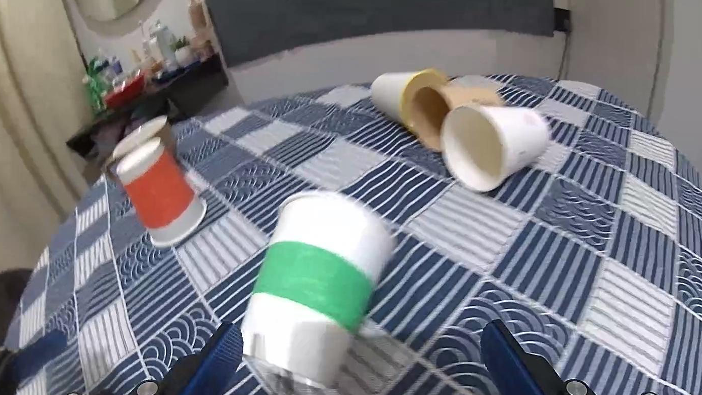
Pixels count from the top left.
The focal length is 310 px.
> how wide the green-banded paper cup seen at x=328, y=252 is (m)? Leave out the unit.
0.058
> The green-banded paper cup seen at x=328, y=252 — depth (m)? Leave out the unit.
0.151
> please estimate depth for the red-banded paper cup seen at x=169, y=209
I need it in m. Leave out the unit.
0.259
